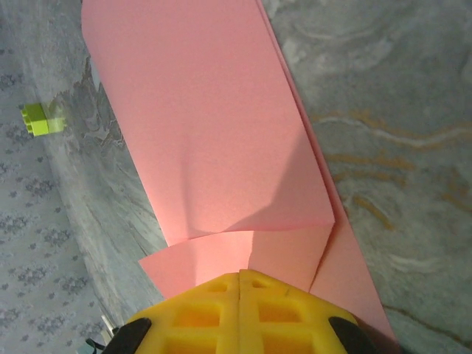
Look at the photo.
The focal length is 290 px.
How far forward is the paper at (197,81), measured from the fingertips along where the gripper points in m? Just the number.
0.02
You're trying to reach the paper. Move left or right?
left
What is the up/down distance the TCP must travel in the tool frame to align with the paper in m? Just the number. Positive means up.
+0.06
